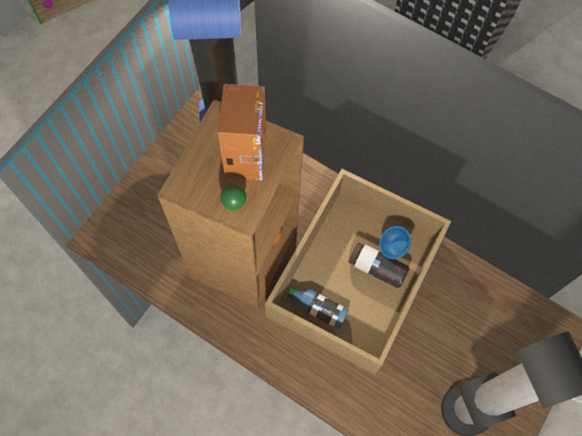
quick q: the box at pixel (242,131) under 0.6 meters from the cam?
no

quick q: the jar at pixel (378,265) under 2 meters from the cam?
yes

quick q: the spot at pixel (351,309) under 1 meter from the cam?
no

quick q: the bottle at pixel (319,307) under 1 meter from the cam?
no

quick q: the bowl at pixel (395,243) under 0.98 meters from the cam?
no

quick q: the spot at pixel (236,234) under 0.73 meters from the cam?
no

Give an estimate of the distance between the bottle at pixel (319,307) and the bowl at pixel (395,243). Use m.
I get 0.26 meters.

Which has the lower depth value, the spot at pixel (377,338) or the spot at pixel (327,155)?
The spot at pixel (377,338) is closer.

